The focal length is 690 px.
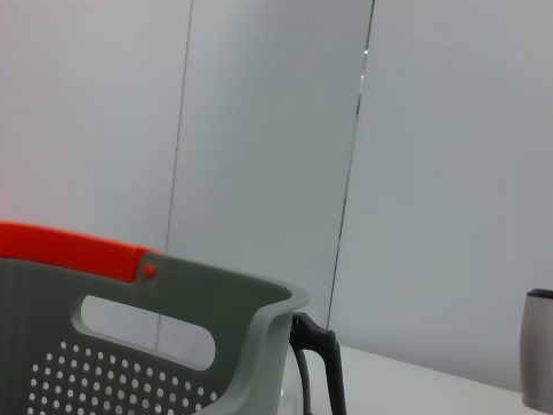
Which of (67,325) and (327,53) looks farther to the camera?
(327,53)

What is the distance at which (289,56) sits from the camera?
0.815m

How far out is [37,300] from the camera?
1.496 feet

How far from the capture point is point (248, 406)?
311mm

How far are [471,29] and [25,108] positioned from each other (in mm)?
623

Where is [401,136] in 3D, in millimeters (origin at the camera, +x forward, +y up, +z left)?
(966, 96, -170)

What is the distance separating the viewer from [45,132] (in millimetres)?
518

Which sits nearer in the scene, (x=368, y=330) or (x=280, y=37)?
(x=280, y=37)

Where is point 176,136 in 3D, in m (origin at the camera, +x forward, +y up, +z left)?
(0.657, 0.067, 0.094)

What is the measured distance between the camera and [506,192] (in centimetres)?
91.4

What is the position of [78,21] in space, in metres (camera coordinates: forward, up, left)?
(0.530, 0.141, 0.150)

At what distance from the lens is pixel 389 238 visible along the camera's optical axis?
3.215ft

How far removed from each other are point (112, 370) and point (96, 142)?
209mm

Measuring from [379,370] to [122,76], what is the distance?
0.514m

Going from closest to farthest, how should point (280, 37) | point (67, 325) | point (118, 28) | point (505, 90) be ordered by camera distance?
point (67, 325), point (118, 28), point (280, 37), point (505, 90)

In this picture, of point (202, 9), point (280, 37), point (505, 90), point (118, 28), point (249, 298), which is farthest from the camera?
point (505, 90)

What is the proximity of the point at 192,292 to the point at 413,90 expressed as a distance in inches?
24.82

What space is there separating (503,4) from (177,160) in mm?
494

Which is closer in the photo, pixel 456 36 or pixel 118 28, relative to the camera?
pixel 118 28

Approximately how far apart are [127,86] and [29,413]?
27.6cm

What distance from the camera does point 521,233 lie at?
0.908 meters

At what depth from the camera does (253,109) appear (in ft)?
2.510

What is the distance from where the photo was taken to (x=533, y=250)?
0.903 meters
